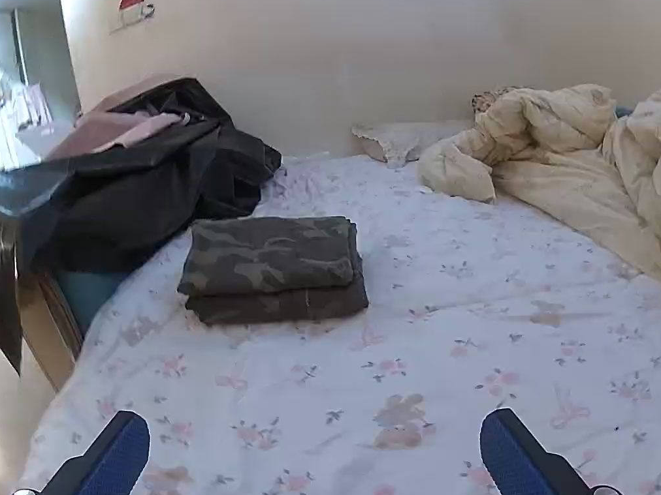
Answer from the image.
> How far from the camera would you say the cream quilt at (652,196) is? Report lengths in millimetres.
521 mm.
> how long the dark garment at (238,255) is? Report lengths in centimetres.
24.5 cm.
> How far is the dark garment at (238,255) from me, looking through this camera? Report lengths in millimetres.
The depth is 558 mm.
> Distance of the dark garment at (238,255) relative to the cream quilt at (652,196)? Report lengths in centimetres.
71.9 cm
